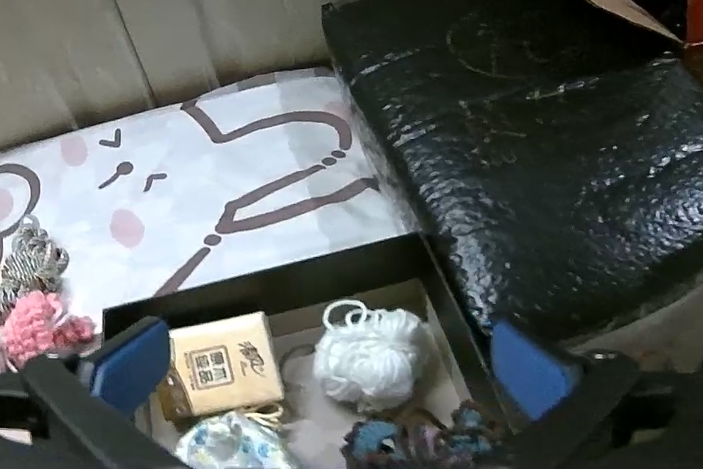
Question: A scan reads the image's pixels row by row starting from the bottom. Which does it reach first, the white yarn toy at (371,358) or the black padded block at (576,181)?
A. the white yarn toy
B. the black padded block
Answer: A.

Question: To spot the yarn ball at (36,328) near the end of an edge-to-edge sweep of the photo, should the sweep begin at the right or left edge?
A. right
B. left
Answer: A.

Question: If y increases upward from the bottom of the image, is the y of the white yarn toy minus the y of the black padded block at (576,181) positive or negative?
A. negative
B. positive
Answer: A.

Question: Tap the black padded block at (576,181) on its side farthest from the yarn ball. Does it scoot right or left as the camera sees it?
A. right
B. left
Answer: B.

Question: For someone standing behind the camera and looking the same way, is the black padded block at (576,181) to their right or left?
A. right
B. left
Answer: A.

Question: A case fits the white yarn toy snugly. Would there be room to spare if the black padded block at (576,181) were put in it instead?
A. no
B. yes
Answer: A.

